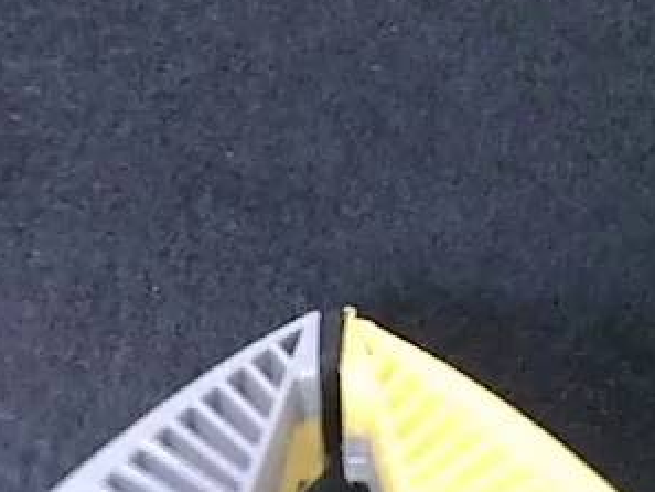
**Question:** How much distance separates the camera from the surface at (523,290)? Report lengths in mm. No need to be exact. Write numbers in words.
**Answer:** One hundred thirty-four millimetres.

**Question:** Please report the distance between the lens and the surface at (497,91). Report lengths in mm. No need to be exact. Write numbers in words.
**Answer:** One hundred thirty-four millimetres.

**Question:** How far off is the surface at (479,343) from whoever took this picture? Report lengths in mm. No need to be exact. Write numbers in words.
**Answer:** One hundred thirty-four millimetres.

